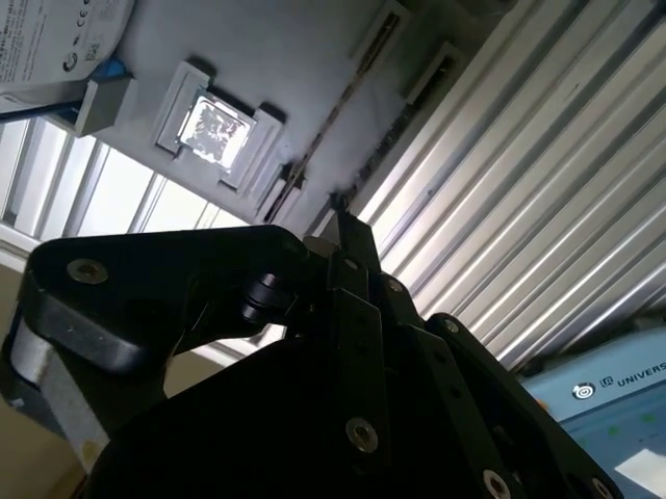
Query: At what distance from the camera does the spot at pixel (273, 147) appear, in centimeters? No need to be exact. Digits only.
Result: 25
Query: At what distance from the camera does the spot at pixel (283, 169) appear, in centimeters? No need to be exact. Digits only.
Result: 26
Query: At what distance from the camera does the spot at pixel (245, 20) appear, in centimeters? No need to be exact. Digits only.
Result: 22
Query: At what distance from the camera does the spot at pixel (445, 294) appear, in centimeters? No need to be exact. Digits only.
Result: 32
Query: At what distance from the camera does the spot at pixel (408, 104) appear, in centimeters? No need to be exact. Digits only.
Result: 24
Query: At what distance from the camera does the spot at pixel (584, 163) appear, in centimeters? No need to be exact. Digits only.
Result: 27
